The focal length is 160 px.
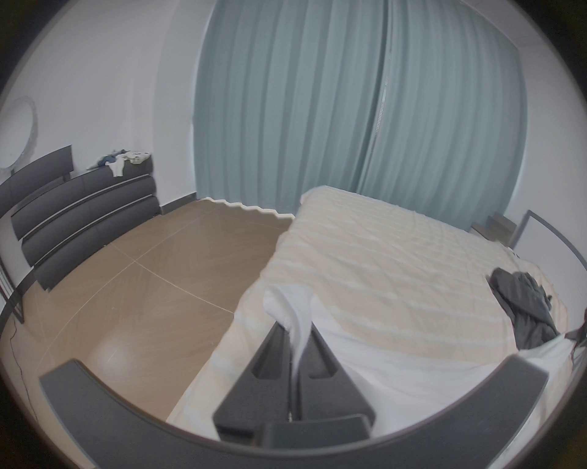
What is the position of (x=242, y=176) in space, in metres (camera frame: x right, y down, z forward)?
(-0.471, -0.545, 1.404)

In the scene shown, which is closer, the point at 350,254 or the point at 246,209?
the point at 350,254

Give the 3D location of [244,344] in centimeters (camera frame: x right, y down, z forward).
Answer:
(-6.7, 15.2, 18.4)

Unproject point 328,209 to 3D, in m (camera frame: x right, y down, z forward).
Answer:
(0.145, -0.099, 0.636)

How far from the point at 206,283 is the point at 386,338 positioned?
31.63 inches

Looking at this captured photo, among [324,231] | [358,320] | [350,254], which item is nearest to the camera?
[358,320]

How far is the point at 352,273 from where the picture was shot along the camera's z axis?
1.080 feet

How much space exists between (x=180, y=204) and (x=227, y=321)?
1.378 metres

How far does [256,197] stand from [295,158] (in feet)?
1.753

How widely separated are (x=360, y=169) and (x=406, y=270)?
0.984 meters

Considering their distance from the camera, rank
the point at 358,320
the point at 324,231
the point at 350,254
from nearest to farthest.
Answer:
1. the point at 358,320
2. the point at 350,254
3. the point at 324,231

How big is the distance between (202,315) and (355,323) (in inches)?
25.36

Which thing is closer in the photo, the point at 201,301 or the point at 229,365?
the point at 229,365

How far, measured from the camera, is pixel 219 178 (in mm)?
1455

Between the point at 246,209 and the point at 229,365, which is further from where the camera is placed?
the point at 246,209

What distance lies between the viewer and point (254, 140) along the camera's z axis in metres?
1.215

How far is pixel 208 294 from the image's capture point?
2.236ft

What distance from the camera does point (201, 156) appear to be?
4.429 ft

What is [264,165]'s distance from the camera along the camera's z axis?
1.312 metres

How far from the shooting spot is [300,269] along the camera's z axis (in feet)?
1.063

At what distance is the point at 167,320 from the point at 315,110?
1549mm

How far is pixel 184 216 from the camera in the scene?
1.274 meters

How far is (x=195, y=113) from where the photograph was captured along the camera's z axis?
3.668ft
